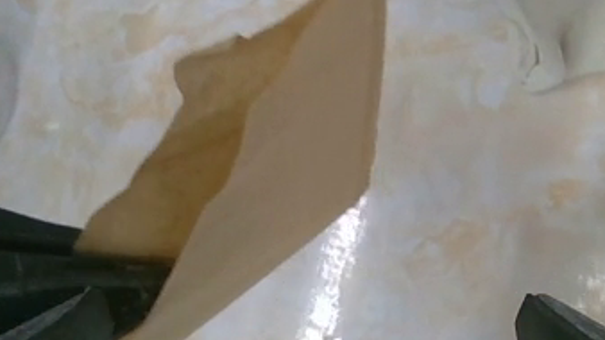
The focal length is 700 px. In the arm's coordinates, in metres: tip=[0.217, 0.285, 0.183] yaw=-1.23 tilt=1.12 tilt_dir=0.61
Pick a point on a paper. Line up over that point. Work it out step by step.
Paper: pixel (262, 161)
Spot straight below the gripper: (511, 326)
Offset right in the image ≈ -0.010 m
Offset up in the image ≈ 0.032 m
Image right, in the arm's axes = (cos(yaw), sin(yaw)) = (cos(-1.23), sin(-1.23)) = (0.334, -0.942)
Image up, in the arm's axes = (-sin(yaw), cos(yaw)) = (0.942, 0.334)
Move = offset right * image right + offset up * image up = -0.010 * (0.334, -0.942) + 0.032 * (0.942, 0.334) = (0.027, 0.020) m
Target = tip + move = (0.217, 0.285) + (0.027, 0.020) = (0.244, 0.305) m
Length of the move = sqrt(0.027^2 + 0.020^2) = 0.034 m
Lined up before moving (within 0.02 m)? 0.034 >= 0.02, so no
